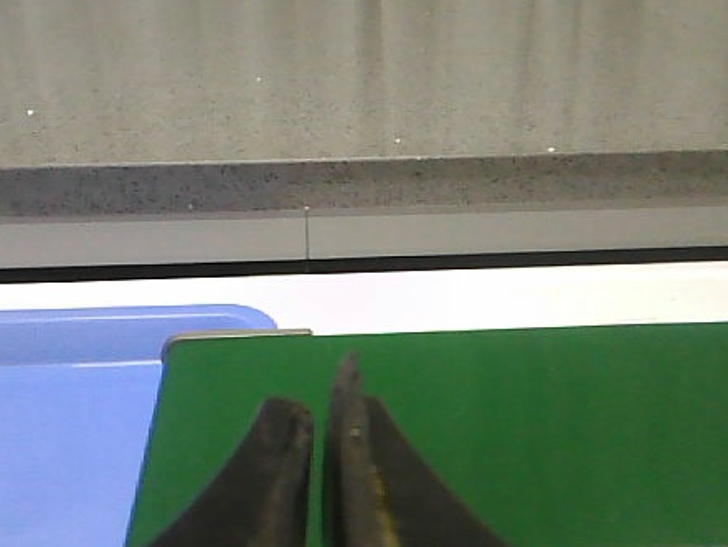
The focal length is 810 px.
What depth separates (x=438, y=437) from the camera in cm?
36.8

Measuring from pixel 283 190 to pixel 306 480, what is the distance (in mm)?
500

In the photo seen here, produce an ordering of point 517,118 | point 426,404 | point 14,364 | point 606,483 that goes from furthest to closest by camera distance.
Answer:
point 517,118
point 14,364
point 426,404
point 606,483

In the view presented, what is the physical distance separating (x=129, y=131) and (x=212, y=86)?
0.377ft

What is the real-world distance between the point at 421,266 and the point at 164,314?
0.21 metres

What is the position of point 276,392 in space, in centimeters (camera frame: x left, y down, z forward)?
(4.3, 5.8, 39.4)

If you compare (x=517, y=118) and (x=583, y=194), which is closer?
(x=583, y=194)

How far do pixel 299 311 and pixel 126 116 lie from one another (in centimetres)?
21.8

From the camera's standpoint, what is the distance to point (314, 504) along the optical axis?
1.084 ft

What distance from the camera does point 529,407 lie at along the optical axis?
1.264 feet

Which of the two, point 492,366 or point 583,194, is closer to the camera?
point 492,366

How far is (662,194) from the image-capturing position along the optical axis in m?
0.61

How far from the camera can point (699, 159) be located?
0.59 meters

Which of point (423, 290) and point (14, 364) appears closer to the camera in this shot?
point (14, 364)

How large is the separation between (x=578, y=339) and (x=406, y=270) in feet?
0.73

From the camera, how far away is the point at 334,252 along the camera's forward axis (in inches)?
24.39

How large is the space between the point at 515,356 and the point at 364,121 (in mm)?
284

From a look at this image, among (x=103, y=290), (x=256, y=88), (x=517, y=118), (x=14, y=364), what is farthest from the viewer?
(x=256, y=88)

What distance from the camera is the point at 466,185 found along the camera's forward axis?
0.59 m

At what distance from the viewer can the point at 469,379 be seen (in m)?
0.40

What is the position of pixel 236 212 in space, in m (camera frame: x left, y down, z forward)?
(0.093, -0.045, 0.593)

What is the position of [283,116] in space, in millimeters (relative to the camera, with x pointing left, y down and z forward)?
(65, -126, 648)

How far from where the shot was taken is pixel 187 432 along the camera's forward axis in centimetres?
36.9
